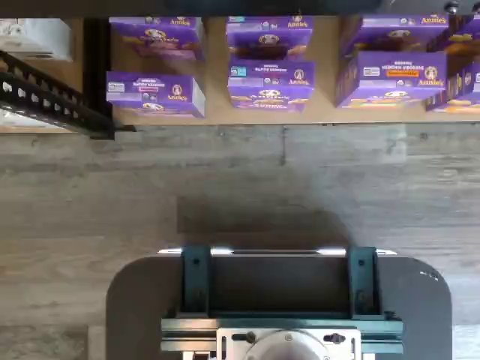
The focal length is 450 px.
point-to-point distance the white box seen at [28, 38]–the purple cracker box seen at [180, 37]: 251 mm.
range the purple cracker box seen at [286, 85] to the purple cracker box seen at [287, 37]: 82 mm.
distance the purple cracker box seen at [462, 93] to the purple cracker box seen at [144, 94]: 526 mm.
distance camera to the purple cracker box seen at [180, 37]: 797 mm.
